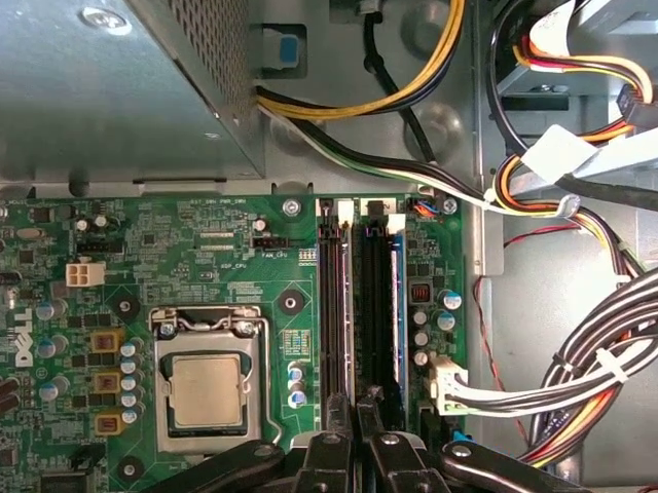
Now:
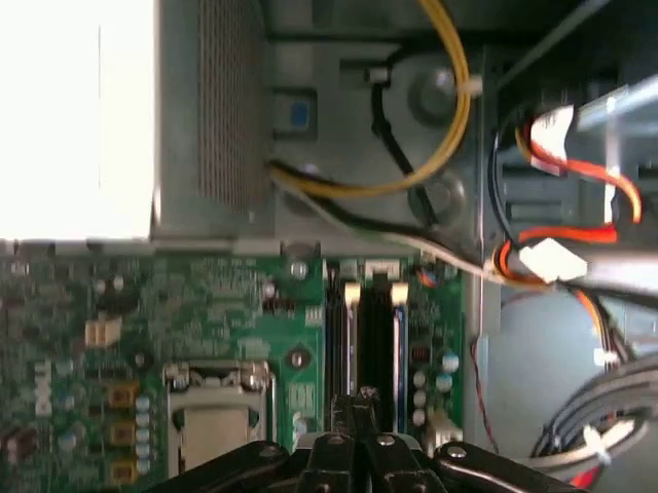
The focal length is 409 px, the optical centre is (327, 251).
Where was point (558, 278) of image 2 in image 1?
[565, 178]
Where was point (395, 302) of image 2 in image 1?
[392, 234]
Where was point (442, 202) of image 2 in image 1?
[439, 141]
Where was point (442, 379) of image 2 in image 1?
[444, 319]
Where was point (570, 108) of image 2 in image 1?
[570, 2]
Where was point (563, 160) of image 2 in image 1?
[566, 57]
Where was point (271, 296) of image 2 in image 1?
[262, 236]
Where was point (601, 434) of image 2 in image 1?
[616, 355]
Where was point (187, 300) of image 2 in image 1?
[174, 242]
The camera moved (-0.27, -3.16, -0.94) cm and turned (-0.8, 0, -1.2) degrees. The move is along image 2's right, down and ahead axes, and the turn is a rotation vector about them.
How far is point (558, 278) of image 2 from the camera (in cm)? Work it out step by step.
In image 1: (565, 178)
Lens distortion: small
Without the rotation = (565, 178) rotated by (0.8, 0, 1.2) degrees = (567, 177)
Disparity in y = 177 - 278 = -101 px
Pixels from centre = 177 - 251 = -74 px
Depth = (focal length × move down - pixels from centre × move ahead) / disparity = (409 × (-3.16) - (-74) × (-0.94)) / (-101) = (-1292.44 - 69.56) / (-101) = -1362 / (-101) = 13.5 cm
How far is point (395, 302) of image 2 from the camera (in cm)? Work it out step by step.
In image 1: (392, 234)
Lens distortion: small
Without the rotation = (392, 234) rotated by (0.8, 0, 1.2) degrees = (392, 230)
Disparity in y = 230 - 302 = -72 px
Pixels from centre = 230 - 251 = -21 px
Depth = (focal length × move down - pixels from centre × move ahead) / disparity = (409 × (-3.16) - (-21) × (-0.94)) / (-72) = (-1292.44 - 19.74) / (-72) = -1312.18 / (-72) = 18.2 cm
